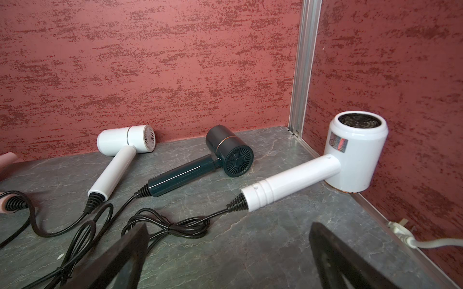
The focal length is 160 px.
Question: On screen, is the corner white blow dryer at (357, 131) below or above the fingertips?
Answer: above

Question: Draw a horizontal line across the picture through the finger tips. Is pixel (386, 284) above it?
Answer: no

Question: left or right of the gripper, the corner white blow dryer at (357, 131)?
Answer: right

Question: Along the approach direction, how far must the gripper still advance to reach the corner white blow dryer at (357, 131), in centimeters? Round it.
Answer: 15

